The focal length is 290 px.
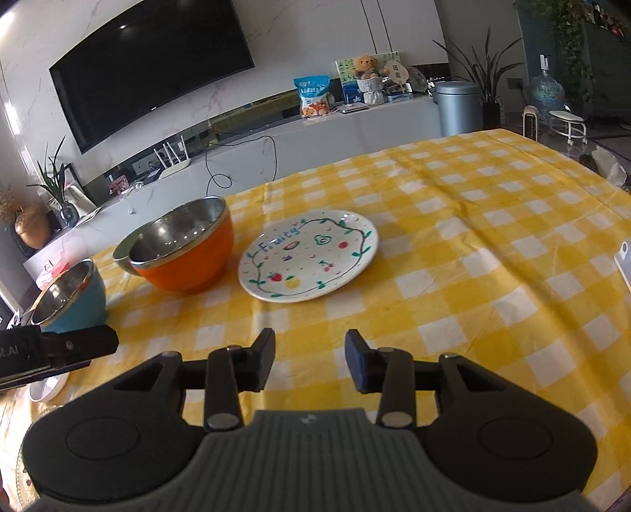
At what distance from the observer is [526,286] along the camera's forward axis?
185 millimetres

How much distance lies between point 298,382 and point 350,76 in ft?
5.398

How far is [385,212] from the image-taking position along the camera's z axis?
327mm

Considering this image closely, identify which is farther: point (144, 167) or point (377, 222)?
point (144, 167)

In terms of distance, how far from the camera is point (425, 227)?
28.3 centimetres

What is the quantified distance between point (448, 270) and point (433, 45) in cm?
179.2

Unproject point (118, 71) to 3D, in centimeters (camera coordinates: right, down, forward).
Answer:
(-104.3, -105.7, 108.8)

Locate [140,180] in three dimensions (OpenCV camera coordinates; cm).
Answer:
(-101.8, -51.1, 151.1)

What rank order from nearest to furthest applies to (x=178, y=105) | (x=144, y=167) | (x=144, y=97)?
1. (x=144, y=97)
2. (x=178, y=105)
3. (x=144, y=167)

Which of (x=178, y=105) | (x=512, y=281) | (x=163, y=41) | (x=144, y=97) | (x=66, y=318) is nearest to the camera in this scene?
(x=512, y=281)

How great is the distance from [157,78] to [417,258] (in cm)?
162.1

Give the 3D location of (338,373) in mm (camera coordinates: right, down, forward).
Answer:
(18, 72, 187)

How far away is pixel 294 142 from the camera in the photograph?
1363mm

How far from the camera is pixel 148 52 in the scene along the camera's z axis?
3.513ft

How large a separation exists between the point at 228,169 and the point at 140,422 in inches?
58.78

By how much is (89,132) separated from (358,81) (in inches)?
61.88

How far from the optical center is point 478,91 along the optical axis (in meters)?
1.069

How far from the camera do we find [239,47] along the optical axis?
3.796ft

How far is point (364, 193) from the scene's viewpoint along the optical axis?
1.229 feet

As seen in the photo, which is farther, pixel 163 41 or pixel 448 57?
pixel 448 57

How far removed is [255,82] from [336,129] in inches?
21.11

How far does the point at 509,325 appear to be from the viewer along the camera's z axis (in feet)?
0.558

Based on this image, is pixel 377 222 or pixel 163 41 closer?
pixel 377 222
